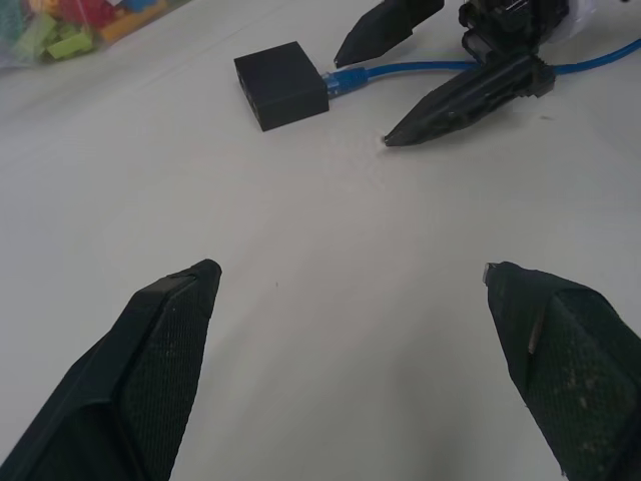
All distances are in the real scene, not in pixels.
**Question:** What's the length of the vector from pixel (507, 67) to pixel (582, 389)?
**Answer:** ~7.3 inches.

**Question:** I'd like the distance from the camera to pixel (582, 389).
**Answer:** ~2.5 inches.

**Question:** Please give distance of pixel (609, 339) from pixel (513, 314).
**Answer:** ~1.0 inches.

